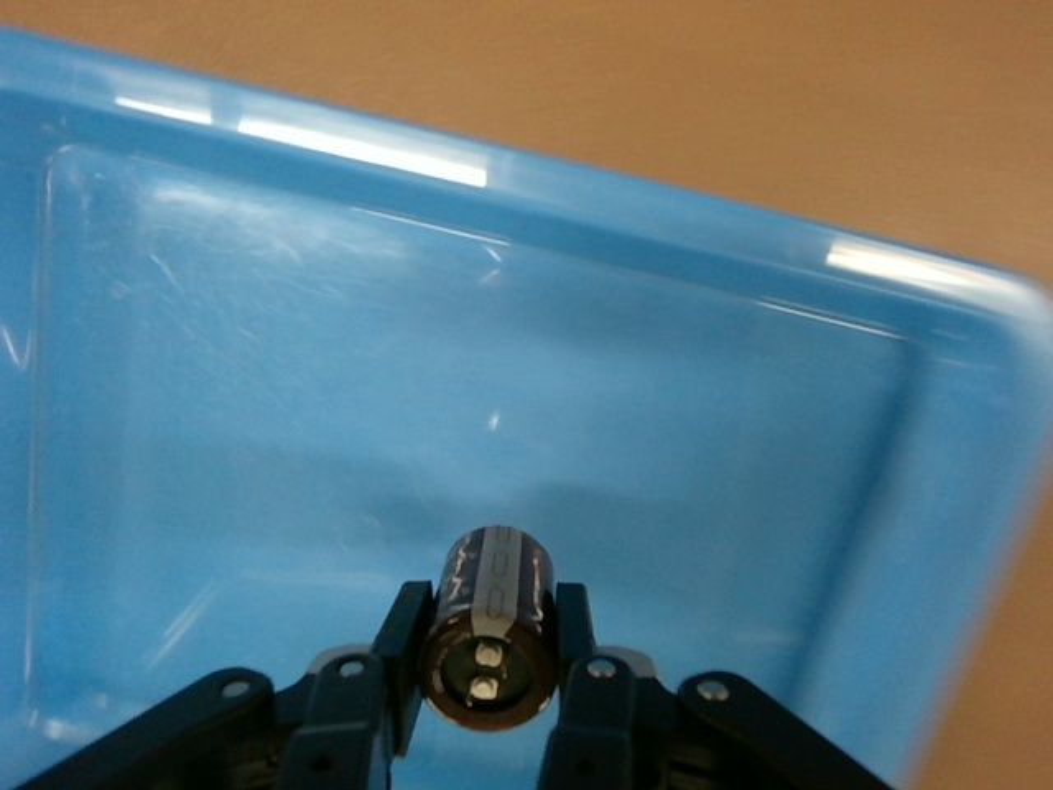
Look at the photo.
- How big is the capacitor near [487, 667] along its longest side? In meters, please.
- 0.047 meters.
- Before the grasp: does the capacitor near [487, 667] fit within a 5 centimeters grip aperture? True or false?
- True.
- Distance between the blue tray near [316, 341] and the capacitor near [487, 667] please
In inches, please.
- 4.7 inches.
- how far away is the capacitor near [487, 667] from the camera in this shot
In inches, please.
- 5.2 inches.
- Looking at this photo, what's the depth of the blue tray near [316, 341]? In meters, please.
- 0.203 meters.
